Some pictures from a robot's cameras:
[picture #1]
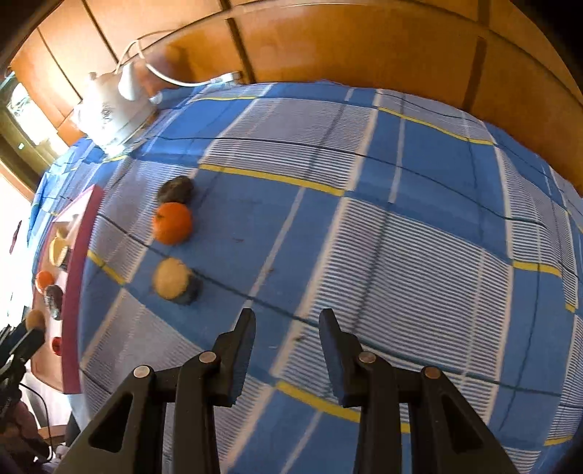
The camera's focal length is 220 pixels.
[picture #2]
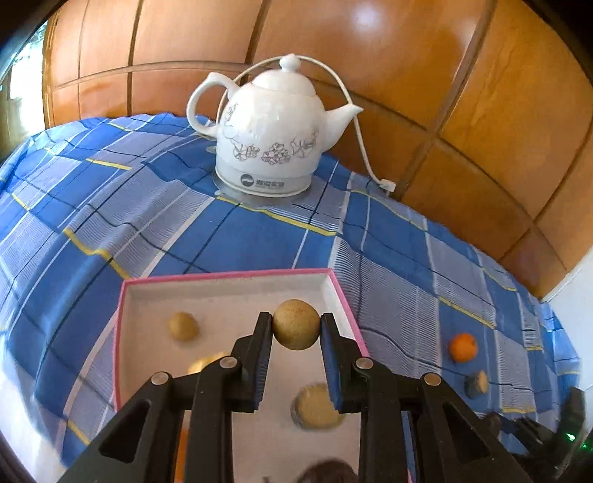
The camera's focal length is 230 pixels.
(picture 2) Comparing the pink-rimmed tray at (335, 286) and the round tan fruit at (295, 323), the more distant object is the pink-rimmed tray.
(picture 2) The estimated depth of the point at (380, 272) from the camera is 0.264 metres.
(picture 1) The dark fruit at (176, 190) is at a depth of 0.194 metres.
